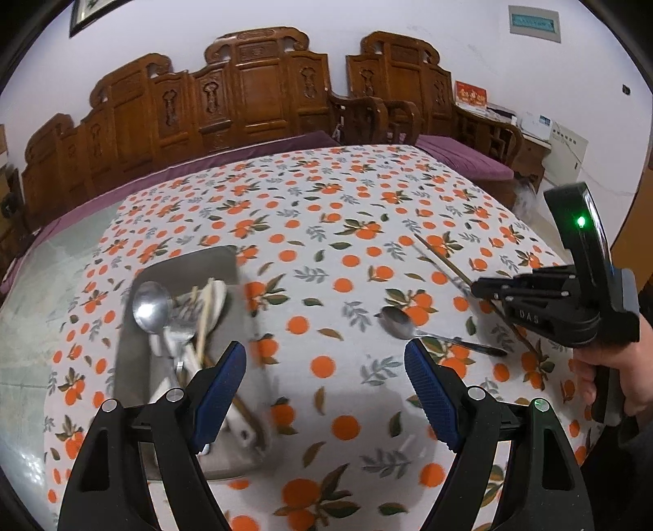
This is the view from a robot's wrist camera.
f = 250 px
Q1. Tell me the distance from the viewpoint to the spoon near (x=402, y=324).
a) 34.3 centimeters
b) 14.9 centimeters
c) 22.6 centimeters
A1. c) 22.6 centimeters

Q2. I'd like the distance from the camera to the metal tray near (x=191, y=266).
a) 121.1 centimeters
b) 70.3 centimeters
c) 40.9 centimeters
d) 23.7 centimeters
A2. d) 23.7 centimeters

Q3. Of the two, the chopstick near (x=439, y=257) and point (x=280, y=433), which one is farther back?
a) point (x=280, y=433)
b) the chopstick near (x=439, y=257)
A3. b) the chopstick near (x=439, y=257)

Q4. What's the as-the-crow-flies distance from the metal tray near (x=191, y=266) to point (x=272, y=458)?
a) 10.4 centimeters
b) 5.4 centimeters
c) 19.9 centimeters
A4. c) 19.9 centimeters

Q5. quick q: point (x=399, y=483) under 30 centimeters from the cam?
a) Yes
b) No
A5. a) Yes

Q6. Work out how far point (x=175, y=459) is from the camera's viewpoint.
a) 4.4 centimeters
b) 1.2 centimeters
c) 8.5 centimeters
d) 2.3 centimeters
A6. a) 4.4 centimeters

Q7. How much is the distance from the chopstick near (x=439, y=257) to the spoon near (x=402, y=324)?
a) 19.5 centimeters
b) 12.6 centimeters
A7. b) 12.6 centimeters

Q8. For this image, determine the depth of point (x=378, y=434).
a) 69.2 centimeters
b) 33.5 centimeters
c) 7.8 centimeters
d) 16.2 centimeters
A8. d) 16.2 centimeters

